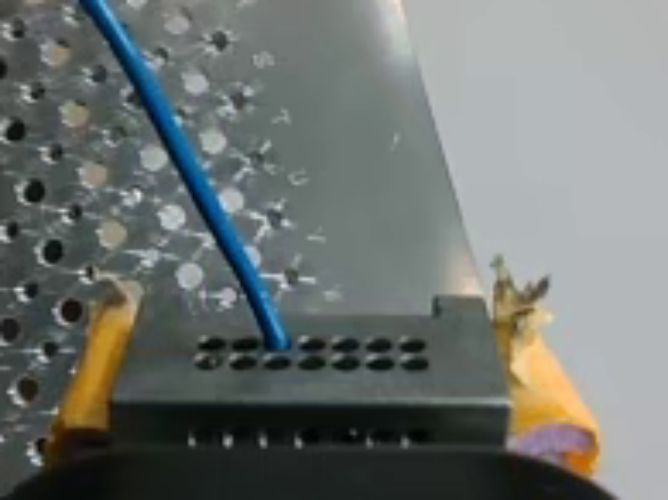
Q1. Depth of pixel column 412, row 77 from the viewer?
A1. approximately 36.7 cm

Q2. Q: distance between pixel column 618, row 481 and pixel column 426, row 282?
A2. approximately 10.5 cm

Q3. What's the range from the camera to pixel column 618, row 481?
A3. approximately 37.9 cm

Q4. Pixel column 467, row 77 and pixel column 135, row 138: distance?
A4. approximately 12.2 cm

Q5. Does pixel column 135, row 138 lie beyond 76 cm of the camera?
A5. no

